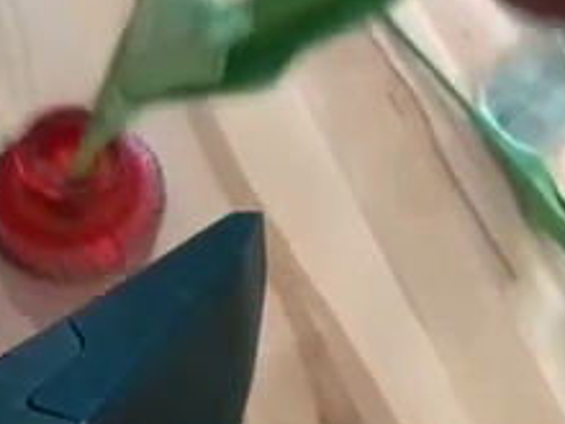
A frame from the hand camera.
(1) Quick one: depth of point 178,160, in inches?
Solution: ~15.4 inches
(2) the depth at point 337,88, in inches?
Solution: ~16.5 inches
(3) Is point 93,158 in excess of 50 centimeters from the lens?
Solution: no
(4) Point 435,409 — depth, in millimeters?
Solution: ~378 millimeters
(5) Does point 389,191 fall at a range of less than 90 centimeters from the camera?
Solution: yes
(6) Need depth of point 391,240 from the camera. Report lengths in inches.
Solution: ~15.7 inches
